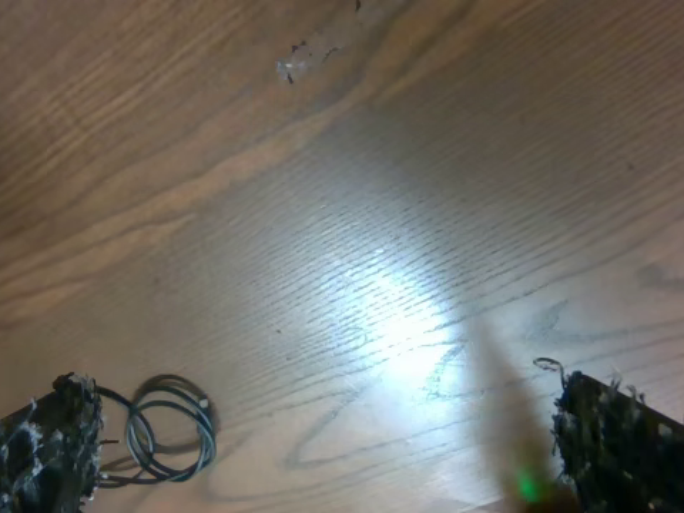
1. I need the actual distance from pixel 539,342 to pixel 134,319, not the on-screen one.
~30 cm
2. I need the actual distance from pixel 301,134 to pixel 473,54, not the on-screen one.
~11 cm
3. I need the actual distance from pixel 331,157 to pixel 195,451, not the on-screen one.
~29 cm
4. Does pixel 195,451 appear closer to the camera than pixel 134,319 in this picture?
no
